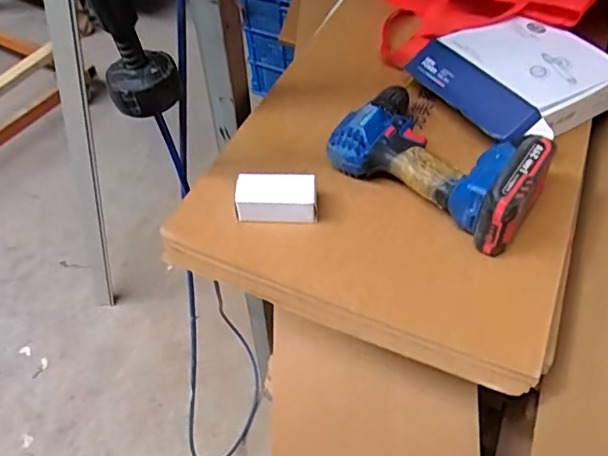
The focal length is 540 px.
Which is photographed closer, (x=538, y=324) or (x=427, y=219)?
(x=538, y=324)

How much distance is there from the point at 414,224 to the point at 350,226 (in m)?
0.07

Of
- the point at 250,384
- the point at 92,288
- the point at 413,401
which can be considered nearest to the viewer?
the point at 413,401

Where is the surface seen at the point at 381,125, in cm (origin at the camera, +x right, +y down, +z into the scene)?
(8.7, -11.6, 60.5)

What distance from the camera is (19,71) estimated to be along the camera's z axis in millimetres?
2095

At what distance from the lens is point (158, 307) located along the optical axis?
162.9 centimetres

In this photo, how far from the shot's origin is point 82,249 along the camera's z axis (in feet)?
5.74

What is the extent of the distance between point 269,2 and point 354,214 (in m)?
1.61

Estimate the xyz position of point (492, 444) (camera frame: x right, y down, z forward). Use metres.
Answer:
(0.353, 0.408, 1.006)

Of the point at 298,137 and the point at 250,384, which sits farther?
the point at 250,384

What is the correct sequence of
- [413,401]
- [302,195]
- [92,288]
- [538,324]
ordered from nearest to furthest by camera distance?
[538,324] < [302,195] < [413,401] < [92,288]

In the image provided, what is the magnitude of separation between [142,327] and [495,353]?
130.0 centimetres

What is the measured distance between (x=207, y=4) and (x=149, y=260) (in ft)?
4.05

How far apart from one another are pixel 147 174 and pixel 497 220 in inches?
65.67

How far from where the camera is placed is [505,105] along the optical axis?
61.5 cm

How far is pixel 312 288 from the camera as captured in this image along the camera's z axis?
0.53 meters

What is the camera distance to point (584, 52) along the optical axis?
67.5 cm

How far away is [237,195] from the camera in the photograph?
1.853ft

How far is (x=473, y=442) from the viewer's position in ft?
2.65

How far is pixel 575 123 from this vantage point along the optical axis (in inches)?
25.92

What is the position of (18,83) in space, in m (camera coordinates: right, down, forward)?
(-1.106, -0.561, 2.075)

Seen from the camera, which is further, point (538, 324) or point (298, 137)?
point (298, 137)

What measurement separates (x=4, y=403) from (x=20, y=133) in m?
1.04
